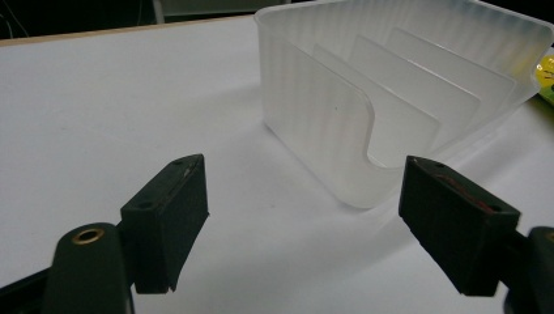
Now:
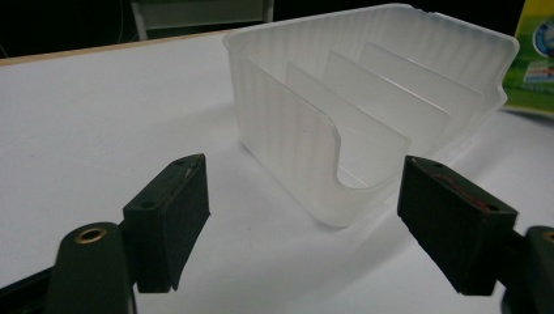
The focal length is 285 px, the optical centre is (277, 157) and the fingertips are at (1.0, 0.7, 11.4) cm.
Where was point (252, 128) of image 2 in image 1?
[278, 108]
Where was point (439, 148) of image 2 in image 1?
[464, 136]
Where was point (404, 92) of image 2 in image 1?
[434, 75]
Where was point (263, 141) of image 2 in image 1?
[288, 121]
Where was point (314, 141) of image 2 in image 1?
[345, 118]
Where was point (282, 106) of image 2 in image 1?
[313, 83]
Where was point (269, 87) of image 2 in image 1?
[301, 63]
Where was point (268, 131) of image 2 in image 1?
[295, 110]
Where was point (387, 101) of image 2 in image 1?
[415, 85]
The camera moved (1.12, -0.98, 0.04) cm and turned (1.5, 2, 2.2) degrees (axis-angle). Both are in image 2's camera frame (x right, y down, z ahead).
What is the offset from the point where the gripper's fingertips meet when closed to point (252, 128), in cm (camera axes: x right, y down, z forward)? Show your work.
Same point in image 1: (278, 108)
Lens distortion: small
Without the rotation = (278, 108) rotated by (-1.5, -2, -2.2) degrees = (266, 116)
Disparity in x = 266 - 252 = 14 px
Pixels from centre = 266 - 277 = -11 px
Depth = (focal length * move right - pixels from centre * move ahead) / disparity = (285 * 1.12 - (-11) * 0.04) / 14 = (319.2 - (-0.44)) / 14 = 319.64 / 14 = 22.8 cm
Right of the camera = (x - centre x) * depth / focal length = (252 - 277) * 22.8 / 285 = -2.0 cm
Down from the camera = (y - centre y) * depth / focal length = (128 - 157) * 22.8 / 285 = -2.3 cm
From the fingertips = (right, down, depth) - fingertips = (-2.0, -2.3, 22.8) - (1.0, 0.7, 11.4) = (-3.0, -3.0, 11.4) cm
Between the fingers? no
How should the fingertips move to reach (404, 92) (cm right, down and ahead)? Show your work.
Same point in image 1: (434, 75)
Lens distortion: small, but the parallax is too slight for a reliable depth
Depth ≈ 22.3 cm
Right of the camera = (x - centre x) * depth / focal length = (404 - 277) * 22.3 / 285 = 9.9 cm
Down from the camera = (y - centre y) * depth / focal length = (92 - 157) * 22.3 / 285 = -5.1 cm
From the fingertips = (right, down, depth) - fingertips = (9.9, -5.1, 22.3) - (1.0, 0.7, 11.4) = (8.9, -5.8, 10.9) cm
Between the fingers? no
